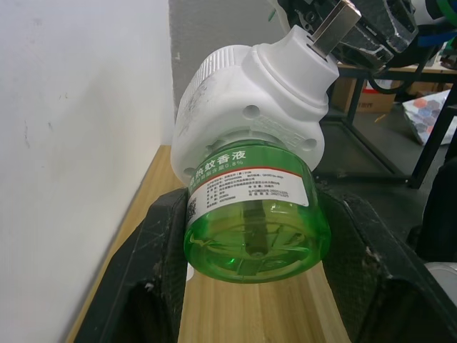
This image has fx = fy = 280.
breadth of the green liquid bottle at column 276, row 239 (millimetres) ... 36
